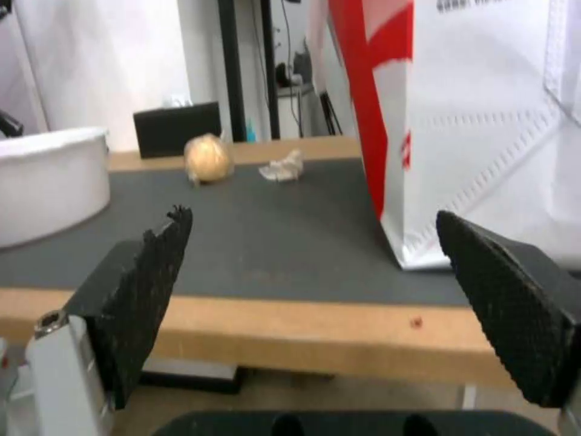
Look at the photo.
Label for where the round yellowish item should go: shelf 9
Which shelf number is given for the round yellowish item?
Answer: The round yellowish item should go on shelf 9.
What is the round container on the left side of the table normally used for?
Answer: It is normally used for holding things.
Does the gap between the lens and the spot at (63, 189) exceed 58 centimetres? Format: JSON
Answer: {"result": false}
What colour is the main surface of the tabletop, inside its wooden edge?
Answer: Dark grey
What distance separates the spot at (230, 353) from the spot seen at (484, 128), in cm? Format: JSON
Answer: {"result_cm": 24.7}
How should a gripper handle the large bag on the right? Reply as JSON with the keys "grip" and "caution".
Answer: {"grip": "pinch a fold or edge of the material gently", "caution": "lift slowly, as it may sag or tip over"}
